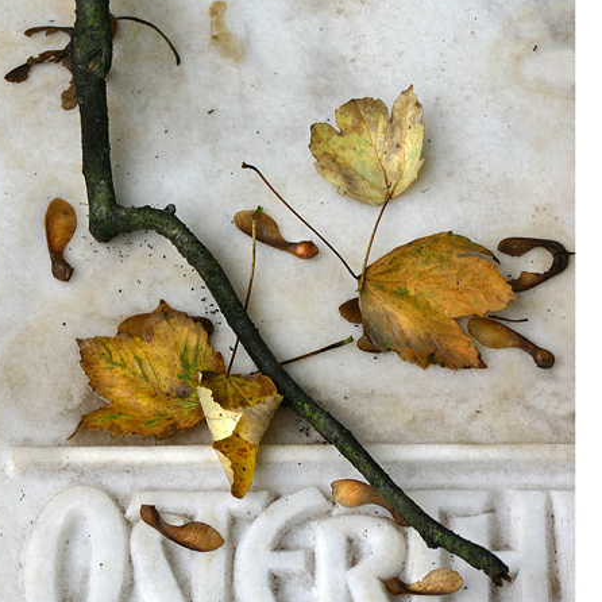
| distance the pale yellow leaf fragment at (238, 420) to the dark tree branch at (178, 232) | 78 millimetres |
| Euclidean pixel (501, 324)–the winged seed pod at (508, 339) | 7 millimetres |
| the dark tree branch at (178, 232) distance to camera | 481 millimetres |
| pixel (401, 591) to pixel (518, 114) dist | 204 millimetres |
| camera-to-pale yellow leaf fragment at (238, 420) distance | 472 millimetres |
| pixel (104, 236) distance to camera | 494 millimetres |
